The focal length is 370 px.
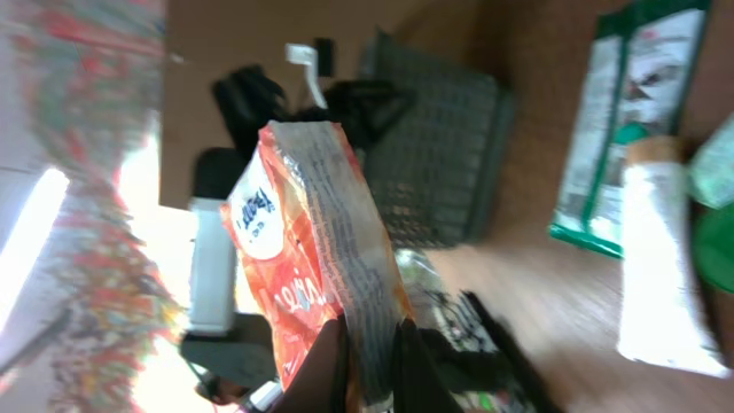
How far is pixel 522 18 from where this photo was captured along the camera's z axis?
0.72 meters

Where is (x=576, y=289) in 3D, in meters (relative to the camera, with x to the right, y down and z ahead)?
(0.278, 0.111, 0.484)

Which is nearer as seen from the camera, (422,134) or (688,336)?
(688,336)

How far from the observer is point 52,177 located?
5.271 feet

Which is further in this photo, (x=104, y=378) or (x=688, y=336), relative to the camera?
(x=104, y=378)

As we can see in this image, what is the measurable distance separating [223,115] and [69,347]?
197.0cm

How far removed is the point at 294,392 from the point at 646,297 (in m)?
0.41

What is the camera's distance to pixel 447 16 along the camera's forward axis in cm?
104.2

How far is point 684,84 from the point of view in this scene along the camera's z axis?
1.227 ft

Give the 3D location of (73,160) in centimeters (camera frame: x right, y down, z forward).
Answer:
(-126.4, -19.6, 160.7)

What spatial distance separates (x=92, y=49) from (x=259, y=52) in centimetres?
100.8

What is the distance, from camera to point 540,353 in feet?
1.75

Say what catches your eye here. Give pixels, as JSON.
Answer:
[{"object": "packet", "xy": [305, 252]}]

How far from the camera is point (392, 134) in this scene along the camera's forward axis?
651 millimetres

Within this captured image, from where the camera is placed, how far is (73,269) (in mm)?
1704

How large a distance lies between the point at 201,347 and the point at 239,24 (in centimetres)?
86.8

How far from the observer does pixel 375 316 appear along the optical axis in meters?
0.08

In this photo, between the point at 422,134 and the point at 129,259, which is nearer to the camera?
the point at 422,134
